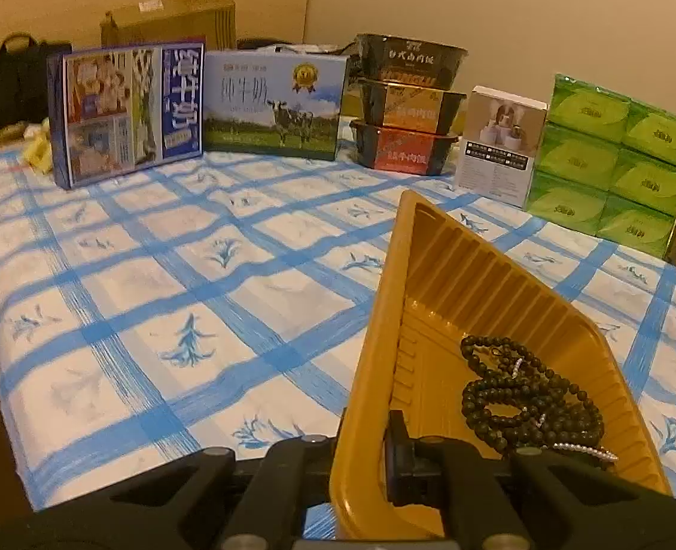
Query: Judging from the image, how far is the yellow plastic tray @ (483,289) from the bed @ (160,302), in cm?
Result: Roughly 27.8 centimeters
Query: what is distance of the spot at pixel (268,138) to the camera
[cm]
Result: Roughly 82.9 centimeters
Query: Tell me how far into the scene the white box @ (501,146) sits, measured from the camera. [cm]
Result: Roughly 70.8 centimeters
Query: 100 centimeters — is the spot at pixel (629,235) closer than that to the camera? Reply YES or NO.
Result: YES
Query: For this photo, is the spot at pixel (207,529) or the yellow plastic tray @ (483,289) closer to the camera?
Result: The spot at pixel (207,529)
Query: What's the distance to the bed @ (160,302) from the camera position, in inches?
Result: Roughly 15.1 inches
